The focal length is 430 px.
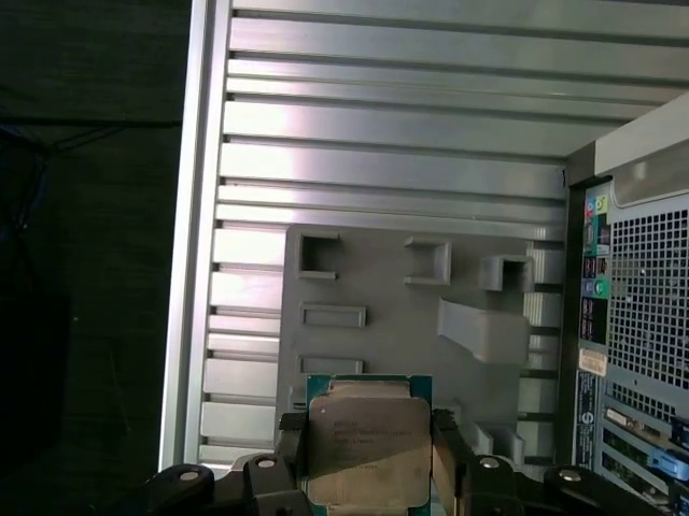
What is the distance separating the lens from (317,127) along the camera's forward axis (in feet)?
1.299

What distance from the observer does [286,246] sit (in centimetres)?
38.8

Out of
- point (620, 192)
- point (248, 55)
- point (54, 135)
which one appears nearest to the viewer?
point (620, 192)

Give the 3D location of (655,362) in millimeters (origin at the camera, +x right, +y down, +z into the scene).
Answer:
(208, 67, 281)

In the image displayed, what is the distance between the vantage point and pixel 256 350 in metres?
0.392

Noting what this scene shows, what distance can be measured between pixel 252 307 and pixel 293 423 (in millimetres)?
257

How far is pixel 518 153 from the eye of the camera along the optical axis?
0.396 metres

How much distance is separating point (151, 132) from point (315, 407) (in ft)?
4.294

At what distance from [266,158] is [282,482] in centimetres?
33.6

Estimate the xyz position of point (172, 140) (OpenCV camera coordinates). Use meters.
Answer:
(-0.499, -0.360, 1.252)

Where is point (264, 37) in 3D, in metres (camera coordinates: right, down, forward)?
(-0.073, -0.212, 0.399)

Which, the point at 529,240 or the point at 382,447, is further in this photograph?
the point at 529,240

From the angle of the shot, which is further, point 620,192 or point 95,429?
point 95,429

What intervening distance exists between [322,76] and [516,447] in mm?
368

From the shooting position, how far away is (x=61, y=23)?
1.281 m

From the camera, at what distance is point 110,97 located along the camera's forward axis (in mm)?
1271

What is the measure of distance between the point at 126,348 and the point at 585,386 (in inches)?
47.91

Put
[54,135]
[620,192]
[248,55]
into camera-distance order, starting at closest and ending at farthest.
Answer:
[620,192]
[248,55]
[54,135]

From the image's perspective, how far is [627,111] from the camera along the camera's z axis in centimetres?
39.5

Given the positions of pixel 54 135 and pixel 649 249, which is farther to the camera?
pixel 54 135

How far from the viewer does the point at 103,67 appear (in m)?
1.275

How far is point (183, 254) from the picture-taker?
0.393 metres

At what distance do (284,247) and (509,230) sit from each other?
20.7 centimetres
